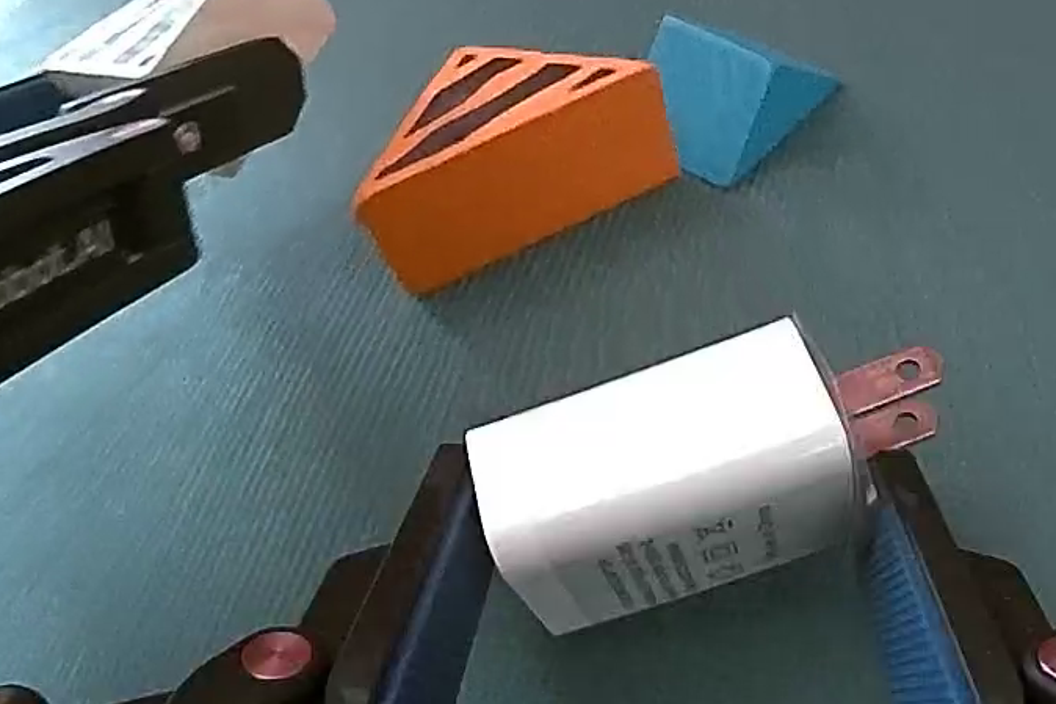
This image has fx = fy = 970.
How far away does the orange block sit from the point where this was shot?
Answer:
17.0 centimetres
I'm about to grab the orange block. How wide is it?
Answer:
4.0 centimetres
Give me the range from the camera to the white charger.
Answer:
10.6 centimetres
What's the length of the vector from the orange block at column 513, row 141 to the white charger at column 687, row 474?
Answer:
8.2 centimetres
Figure out the length of the orange block.
Answer:
6.0 centimetres
